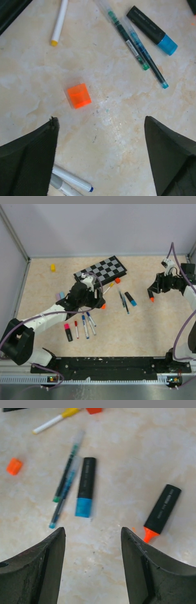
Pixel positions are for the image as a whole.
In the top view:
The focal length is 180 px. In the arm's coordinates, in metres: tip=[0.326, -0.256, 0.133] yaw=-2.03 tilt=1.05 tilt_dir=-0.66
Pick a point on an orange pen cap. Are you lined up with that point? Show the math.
Orange pen cap: pixel (79, 96)
Where the gripper would land if lowered straight down: (76, 122)
Offset right in the picture ≈ 0.000 m
Offset up in the picture ≈ 0.036 m
Picture right, in the arm's axes = (cos(yaw), sin(yaw)) = (cos(-2.03), sin(-2.03)) = (-0.443, -0.896)
Picture up, in the arm's axes = (-sin(yaw), cos(yaw)) = (0.896, -0.443)
Move = offset right × picture right + offset up × picture up = 0.000 × (-0.443, -0.896) + 0.036 × (0.896, -0.443) = (0.032, -0.016) m
Target = tip + move = (0.326, -0.256) + (0.032, -0.016) = (0.358, -0.272) m
Length of the move = √(0.032² + (-0.016)²) = 0.036 m
Lined up (within 0.02 m)? 0.036 ≥ 0.02, so no
